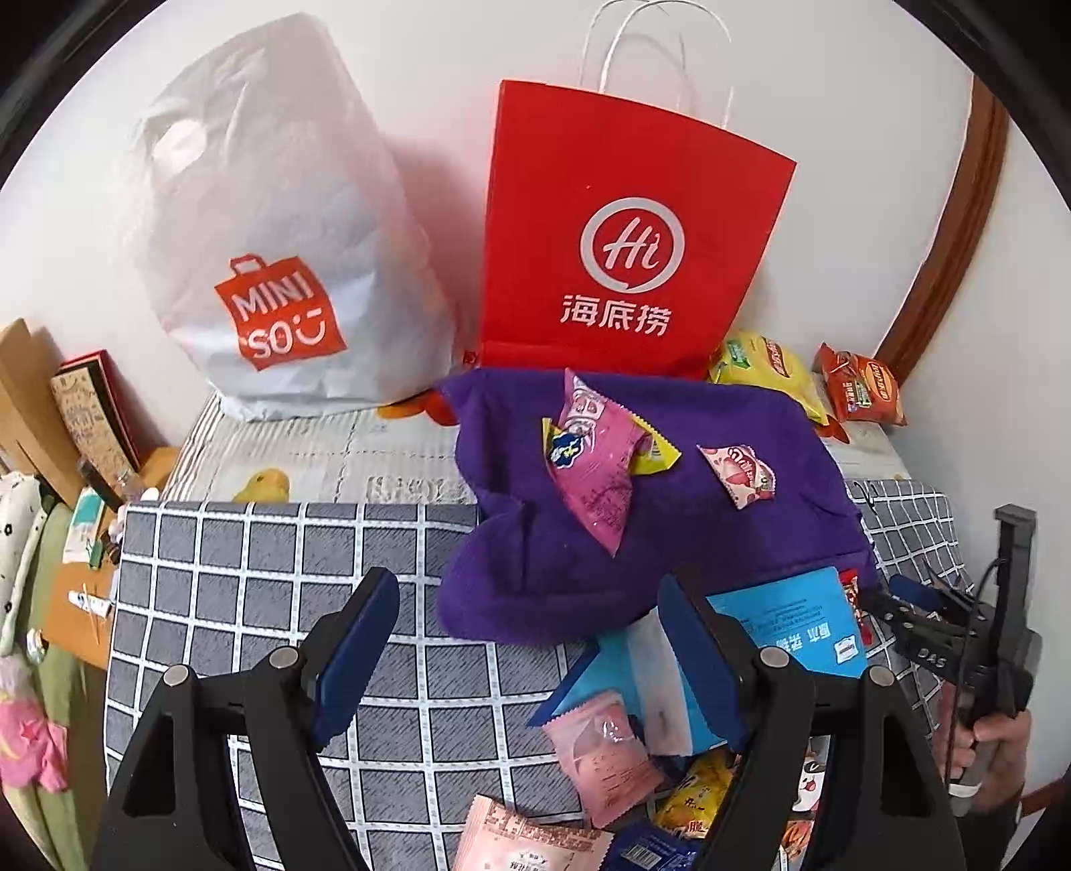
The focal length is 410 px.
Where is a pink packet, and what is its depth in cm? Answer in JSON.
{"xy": [596, 462], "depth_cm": 25.5}
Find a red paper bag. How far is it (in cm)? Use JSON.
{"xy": [623, 234], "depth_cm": 27.2}
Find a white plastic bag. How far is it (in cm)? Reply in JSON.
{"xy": [268, 234], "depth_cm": 18.8}
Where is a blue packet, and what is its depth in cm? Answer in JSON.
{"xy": [797, 624], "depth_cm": 19.6}
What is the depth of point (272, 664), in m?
0.064
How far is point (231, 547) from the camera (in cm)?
22.9
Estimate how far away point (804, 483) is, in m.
0.334
